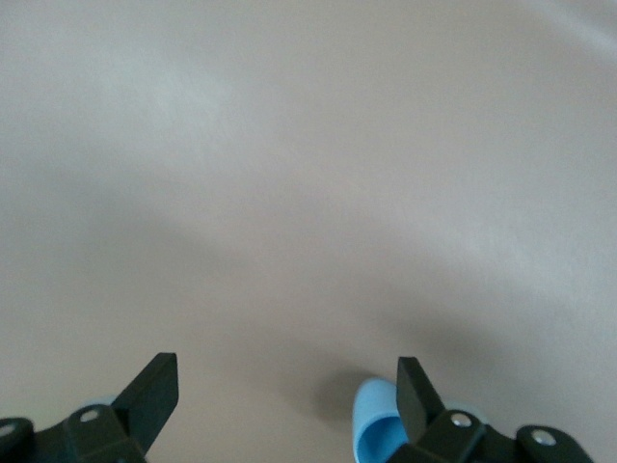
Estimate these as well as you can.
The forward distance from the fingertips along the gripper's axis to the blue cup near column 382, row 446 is 22cm.
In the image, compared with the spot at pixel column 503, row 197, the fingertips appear lower.
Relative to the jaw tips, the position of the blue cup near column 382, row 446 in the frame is lower.
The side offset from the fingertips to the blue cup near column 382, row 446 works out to 9cm right.
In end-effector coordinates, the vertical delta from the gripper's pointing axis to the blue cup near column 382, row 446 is 18cm down.
